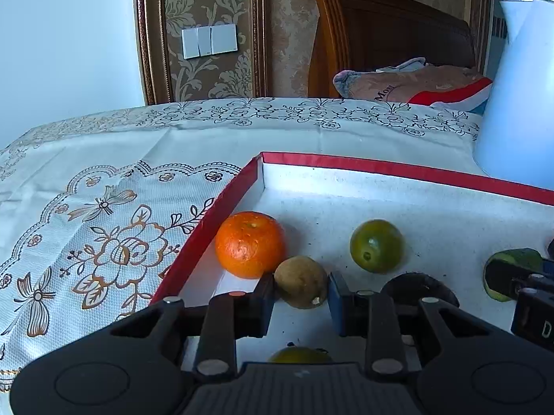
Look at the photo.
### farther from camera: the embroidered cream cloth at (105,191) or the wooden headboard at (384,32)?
Looks like the wooden headboard.

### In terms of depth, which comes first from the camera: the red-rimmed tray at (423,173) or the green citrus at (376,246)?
the green citrus

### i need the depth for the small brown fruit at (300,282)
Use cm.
Roughly 13.8 cm from the viewpoint.

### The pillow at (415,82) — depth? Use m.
The camera is 0.996 m from the pillow at (415,82).

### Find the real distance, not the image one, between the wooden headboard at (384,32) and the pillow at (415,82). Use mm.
It comes to 325 mm.

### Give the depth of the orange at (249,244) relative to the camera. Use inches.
The depth is 6.3 in.

